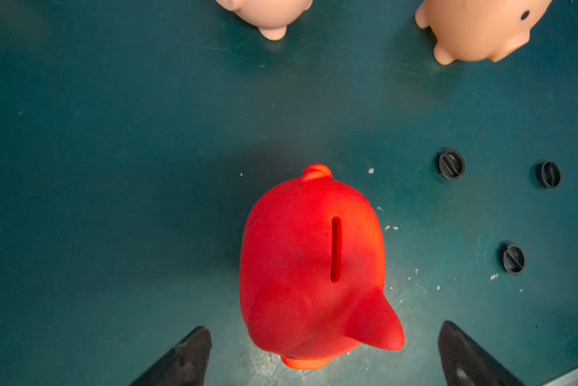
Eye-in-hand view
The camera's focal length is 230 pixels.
Were the red piggy bank and the small black slotted cap located at 451,165 swapped, would the camera then see the red piggy bank to the right or left of the small black slotted cap located at 451,165?
=> right
Would taping a card over the left half of the image leave the pink pig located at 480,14 mostly uncovered?
=> yes
Would the small black slotted cap located at 451,165 have to shift left in the image to move horizontally toward the red piggy bank?
=> yes
To bring the pink pig and the gripper together by moving only the gripper, which way should it go in the camera view: right or left?
=> right
